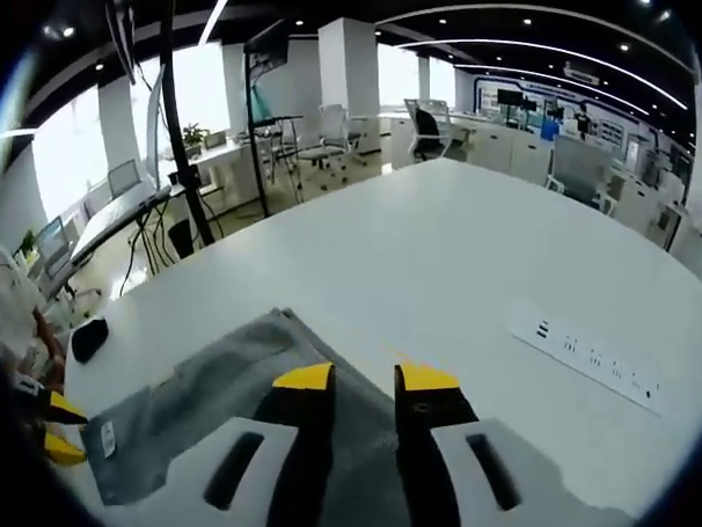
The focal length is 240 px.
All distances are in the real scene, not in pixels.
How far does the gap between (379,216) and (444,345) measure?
0.282 metres

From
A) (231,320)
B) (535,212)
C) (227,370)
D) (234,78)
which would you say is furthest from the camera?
(234,78)

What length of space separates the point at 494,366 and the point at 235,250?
402 mm

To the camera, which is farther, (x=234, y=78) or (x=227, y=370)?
(x=234, y=78)

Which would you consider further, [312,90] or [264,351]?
[312,90]

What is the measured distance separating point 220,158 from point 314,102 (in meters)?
3.239

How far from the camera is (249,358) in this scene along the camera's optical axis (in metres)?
0.219

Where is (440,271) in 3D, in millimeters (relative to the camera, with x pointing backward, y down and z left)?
(-306, 11, -117)

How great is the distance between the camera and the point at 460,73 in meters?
4.666

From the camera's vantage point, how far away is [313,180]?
3027 mm

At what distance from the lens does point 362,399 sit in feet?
0.593

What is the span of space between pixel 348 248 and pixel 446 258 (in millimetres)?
144

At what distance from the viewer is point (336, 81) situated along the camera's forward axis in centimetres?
324.5

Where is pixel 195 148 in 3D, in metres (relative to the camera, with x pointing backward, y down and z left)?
(-1.837, -1.093, 1.521)

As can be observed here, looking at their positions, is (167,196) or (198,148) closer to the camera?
(167,196)

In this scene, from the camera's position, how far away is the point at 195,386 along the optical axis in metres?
0.187

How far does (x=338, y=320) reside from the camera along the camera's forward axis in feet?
0.843

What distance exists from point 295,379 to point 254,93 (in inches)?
66.22

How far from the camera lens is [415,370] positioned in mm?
99

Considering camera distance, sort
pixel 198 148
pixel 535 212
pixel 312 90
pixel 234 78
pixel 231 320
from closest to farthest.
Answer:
pixel 231 320
pixel 535 212
pixel 198 148
pixel 234 78
pixel 312 90

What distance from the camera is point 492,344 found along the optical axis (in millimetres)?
209

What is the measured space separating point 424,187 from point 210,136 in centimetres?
257.7

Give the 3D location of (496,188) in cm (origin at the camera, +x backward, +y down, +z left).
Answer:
(-54.6, -19.8, -38.3)
